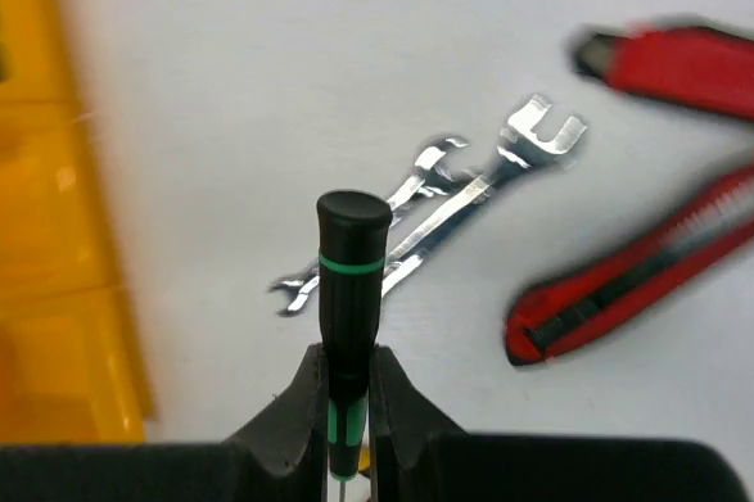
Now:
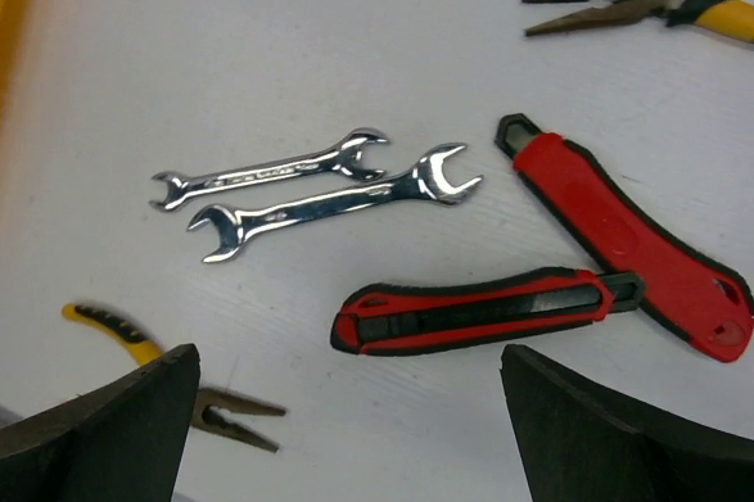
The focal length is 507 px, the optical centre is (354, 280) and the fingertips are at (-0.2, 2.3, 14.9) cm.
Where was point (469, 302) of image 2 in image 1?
[640, 252]
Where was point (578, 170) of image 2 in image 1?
[695, 49]
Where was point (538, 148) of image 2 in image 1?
[635, 52]
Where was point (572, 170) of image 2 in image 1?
[687, 53]
